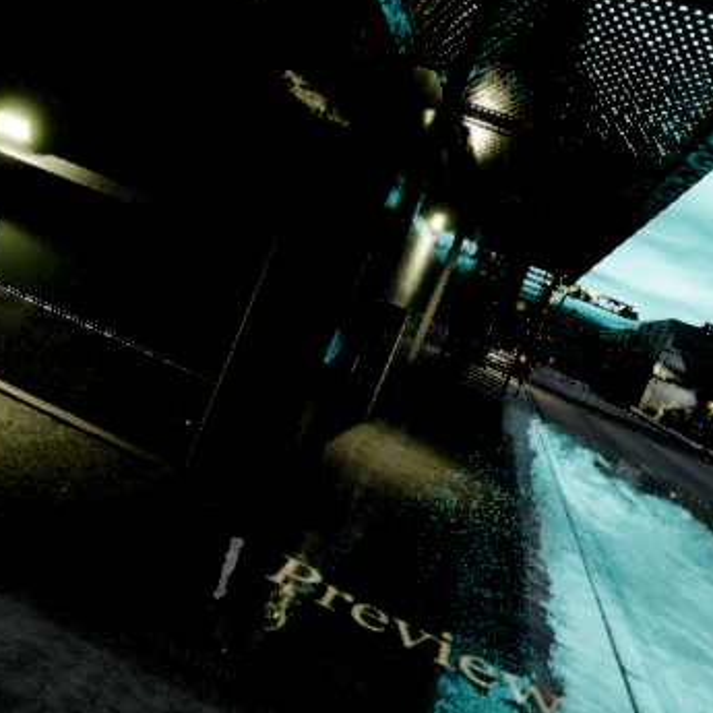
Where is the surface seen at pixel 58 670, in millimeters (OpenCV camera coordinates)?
(-1598, 1688, 3891)

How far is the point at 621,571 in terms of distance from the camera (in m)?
11.0

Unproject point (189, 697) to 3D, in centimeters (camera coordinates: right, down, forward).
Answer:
(-94, 193, 405)

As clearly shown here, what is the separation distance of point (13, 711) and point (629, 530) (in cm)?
1336

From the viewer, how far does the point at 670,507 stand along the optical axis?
773 inches

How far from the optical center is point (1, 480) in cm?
605

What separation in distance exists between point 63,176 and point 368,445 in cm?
634

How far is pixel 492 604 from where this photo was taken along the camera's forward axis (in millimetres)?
6963

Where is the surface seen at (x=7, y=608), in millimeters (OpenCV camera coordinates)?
(-2045, 1469, 4223)

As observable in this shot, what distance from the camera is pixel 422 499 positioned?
9670mm

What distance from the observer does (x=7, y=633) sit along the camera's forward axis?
402 centimetres

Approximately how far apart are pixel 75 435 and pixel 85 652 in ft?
12.7

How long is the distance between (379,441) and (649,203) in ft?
21.6

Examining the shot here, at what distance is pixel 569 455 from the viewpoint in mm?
22075

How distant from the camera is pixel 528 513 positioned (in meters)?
11.2

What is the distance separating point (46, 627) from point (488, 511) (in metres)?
7.36

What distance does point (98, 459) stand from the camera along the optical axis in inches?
282
